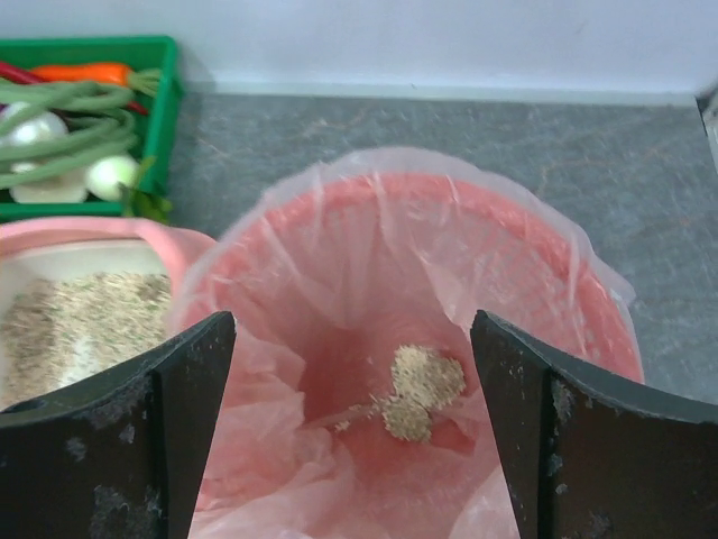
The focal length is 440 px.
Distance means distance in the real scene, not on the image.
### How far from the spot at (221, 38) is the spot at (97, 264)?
About 31.4 centimeters.

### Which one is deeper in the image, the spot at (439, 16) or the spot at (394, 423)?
The spot at (439, 16).

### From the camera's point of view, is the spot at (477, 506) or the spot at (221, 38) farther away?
The spot at (221, 38).

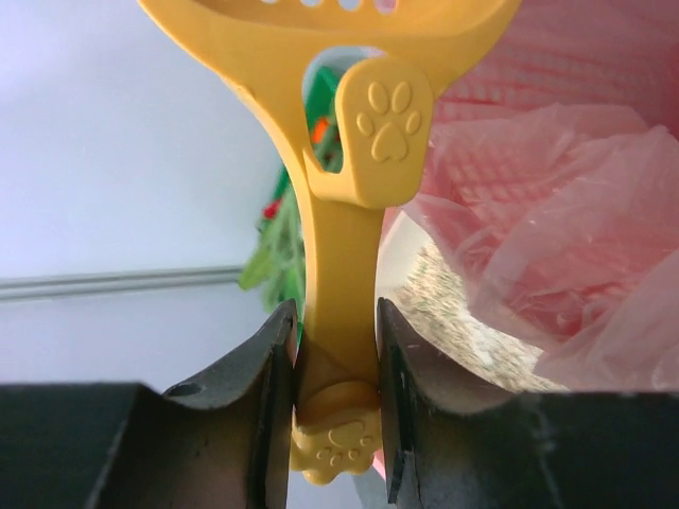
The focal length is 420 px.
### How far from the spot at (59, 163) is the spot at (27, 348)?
About 31.5 centimeters.

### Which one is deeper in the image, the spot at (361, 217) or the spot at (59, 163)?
The spot at (59, 163).

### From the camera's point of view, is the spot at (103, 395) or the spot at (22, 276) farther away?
The spot at (22, 276).

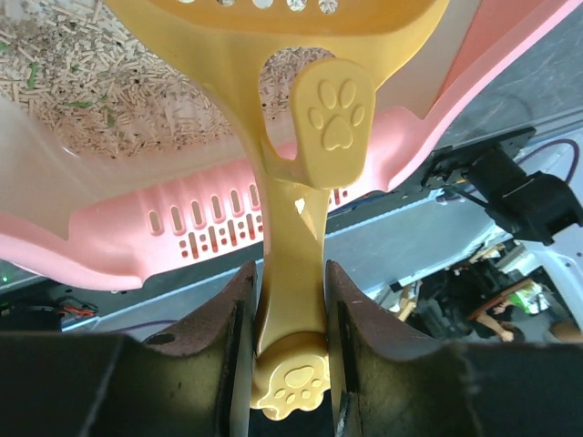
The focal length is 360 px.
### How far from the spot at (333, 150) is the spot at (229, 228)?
About 14.6 centimeters.

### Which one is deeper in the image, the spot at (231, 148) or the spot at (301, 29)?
The spot at (231, 148).

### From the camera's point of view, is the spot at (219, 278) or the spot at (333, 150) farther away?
The spot at (219, 278).

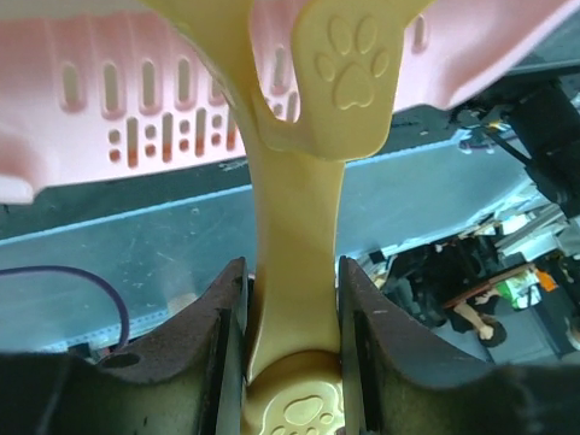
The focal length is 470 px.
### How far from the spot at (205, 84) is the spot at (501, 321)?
About 391.4 centimeters.

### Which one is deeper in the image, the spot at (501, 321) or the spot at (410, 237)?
The spot at (501, 321).

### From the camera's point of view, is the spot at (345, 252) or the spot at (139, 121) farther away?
The spot at (345, 252).

